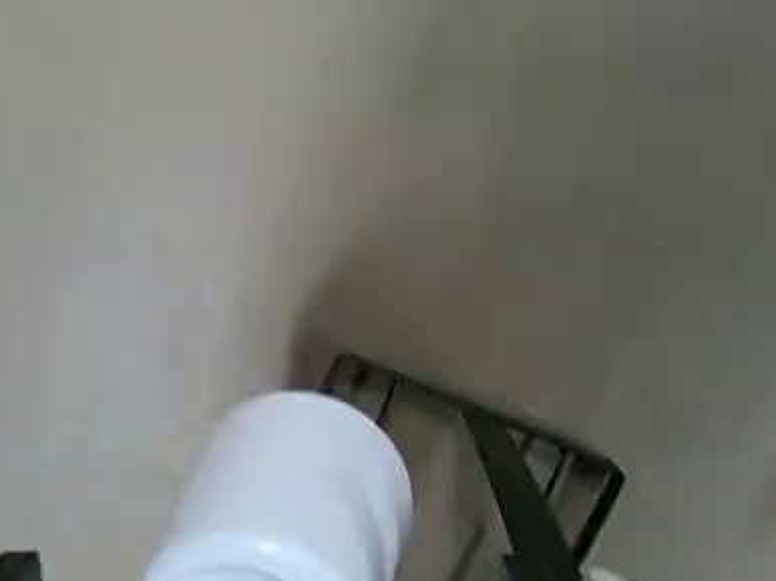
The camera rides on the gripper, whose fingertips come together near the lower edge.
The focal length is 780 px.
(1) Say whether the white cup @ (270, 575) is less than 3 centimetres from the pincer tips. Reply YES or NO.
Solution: YES
